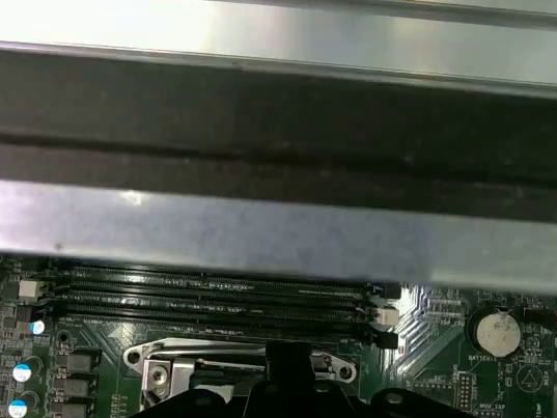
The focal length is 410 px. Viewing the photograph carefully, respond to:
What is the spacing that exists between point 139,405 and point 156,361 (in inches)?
0.81

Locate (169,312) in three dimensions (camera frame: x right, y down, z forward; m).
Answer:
(-0.048, 0.046, 0.181)

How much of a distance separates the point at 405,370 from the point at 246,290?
80 millimetres

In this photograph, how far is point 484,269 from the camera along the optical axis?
11.5cm

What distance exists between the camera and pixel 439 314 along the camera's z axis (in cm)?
19.0

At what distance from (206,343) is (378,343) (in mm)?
73

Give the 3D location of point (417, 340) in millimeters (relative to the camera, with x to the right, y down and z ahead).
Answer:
(63, 59, 188)

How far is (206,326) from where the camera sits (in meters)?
0.18

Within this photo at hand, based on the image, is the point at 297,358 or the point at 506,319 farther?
the point at 506,319

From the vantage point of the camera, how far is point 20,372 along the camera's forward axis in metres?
0.17

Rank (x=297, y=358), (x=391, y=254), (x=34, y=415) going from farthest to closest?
(x=34, y=415)
(x=297, y=358)
(x=391, y=254)

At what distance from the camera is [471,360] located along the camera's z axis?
189mm

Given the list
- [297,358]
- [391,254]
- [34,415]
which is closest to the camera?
[391,254]

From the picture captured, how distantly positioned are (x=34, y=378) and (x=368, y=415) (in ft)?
0.49

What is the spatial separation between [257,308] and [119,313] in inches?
2.40

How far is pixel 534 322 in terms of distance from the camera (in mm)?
191

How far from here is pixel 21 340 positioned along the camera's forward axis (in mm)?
177

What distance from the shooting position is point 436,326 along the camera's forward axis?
18.9 cm

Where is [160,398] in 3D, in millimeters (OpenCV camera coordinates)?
(-51, 81, 175)

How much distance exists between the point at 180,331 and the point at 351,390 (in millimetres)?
80

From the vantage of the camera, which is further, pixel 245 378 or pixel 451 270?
pixel 245 378

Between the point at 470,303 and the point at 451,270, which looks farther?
the point at 470,303

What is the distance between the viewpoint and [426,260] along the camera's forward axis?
0.372ft
